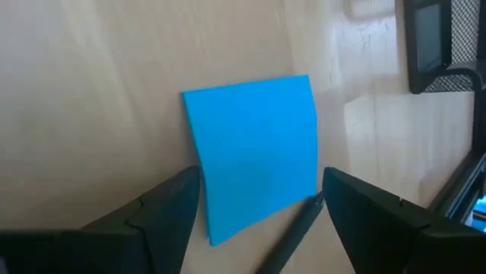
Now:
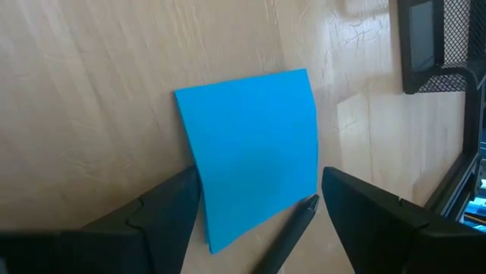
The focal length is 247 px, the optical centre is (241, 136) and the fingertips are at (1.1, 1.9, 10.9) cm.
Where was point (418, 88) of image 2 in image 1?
[425, 88]
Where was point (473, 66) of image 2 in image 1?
[479, 66]
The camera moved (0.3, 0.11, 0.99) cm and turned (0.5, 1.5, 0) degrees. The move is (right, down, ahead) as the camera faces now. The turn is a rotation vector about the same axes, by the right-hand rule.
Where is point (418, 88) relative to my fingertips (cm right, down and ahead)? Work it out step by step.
Same point in image 1: (425, 88)
Lens distortion: small
Without the rotation = (425, 88) rotated by (-0.5, -1.5, 0) degrees = (415, 91)
Disparity in x = 415 − 418 = -3 px, too small to triangulate
Depth ≈ 23.5 cm
Right of the camera ≈ 17.1 cm
Down from the camera ≈ -4.6 cm
Offset = (right, down, depth) − fingertips = (17.1, -4.6, 23.5) − (1.1, 1.9, 10.9) = (16.0, -6.5, 12.6) cm
Between the fingers? no
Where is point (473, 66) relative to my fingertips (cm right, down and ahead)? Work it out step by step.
Same point in image 1: (479, 66)
Lens distortion: small
Without the rotation = (479, 66) rotated by (-0.5, -1.5, 0) degrees = (466, 70)
Disparity in x = 466 − 473 = -7 px, too small to triangulate
Depth ≈ 24.0 cm
Right of the camera ≈ 22.8 cm
Down from the camera ≈ -6.9 cm
Offset = (right, down, depth) − fingertips = (22.8, -6.9, 24.0) − (1.1, 1.9, 10.9) = (21.7, -8.8, 13.1) cm
Between the fingers? no
